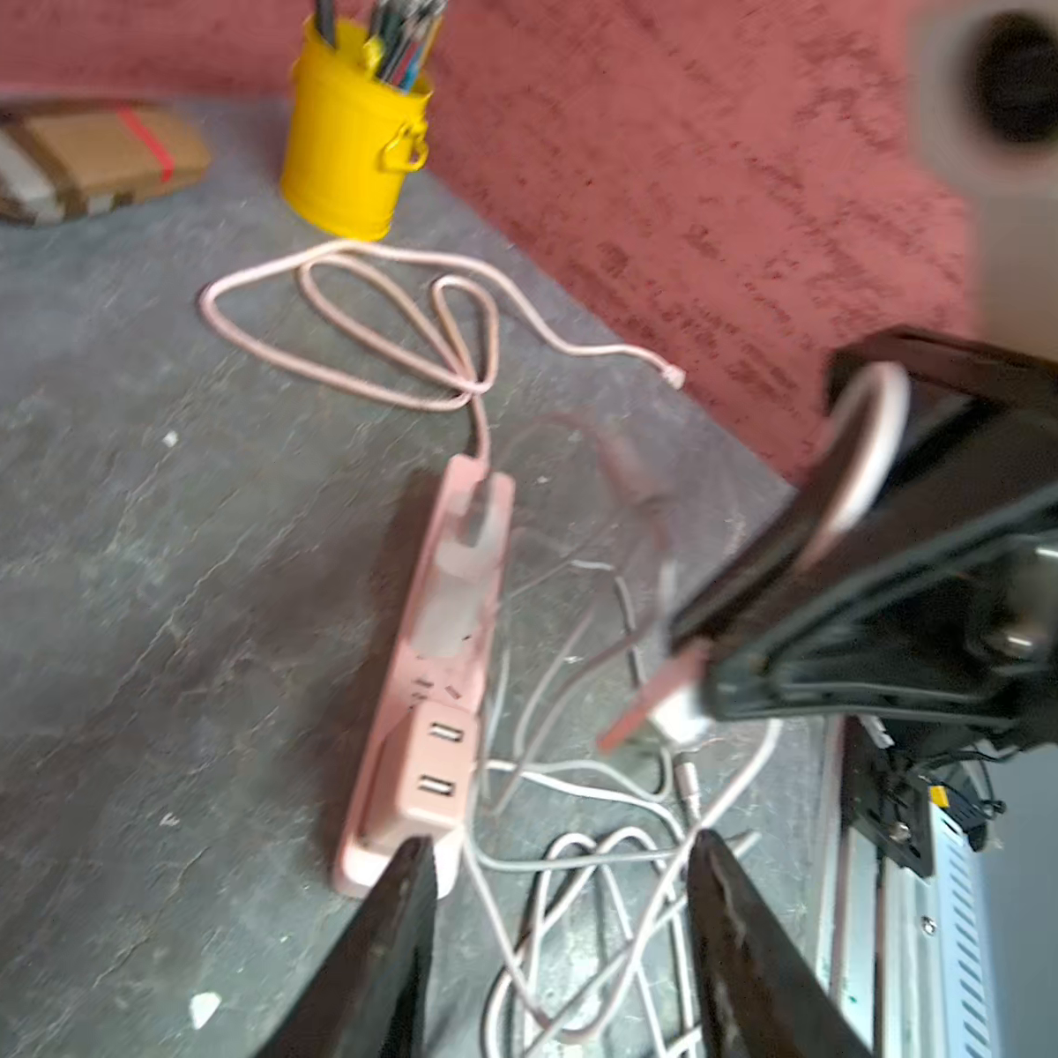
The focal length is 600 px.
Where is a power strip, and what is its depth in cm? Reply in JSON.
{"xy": [423, 736], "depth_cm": 20.9}
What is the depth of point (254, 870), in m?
0.224
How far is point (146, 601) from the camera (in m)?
0.261
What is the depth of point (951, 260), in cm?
56.9
